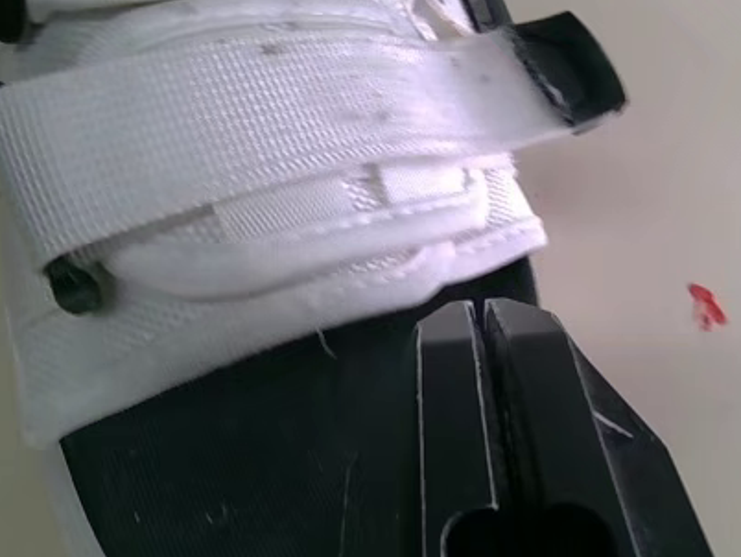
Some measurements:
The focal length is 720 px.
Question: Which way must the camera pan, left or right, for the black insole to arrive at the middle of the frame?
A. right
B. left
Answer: B.

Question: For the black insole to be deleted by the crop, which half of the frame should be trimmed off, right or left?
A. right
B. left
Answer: B.

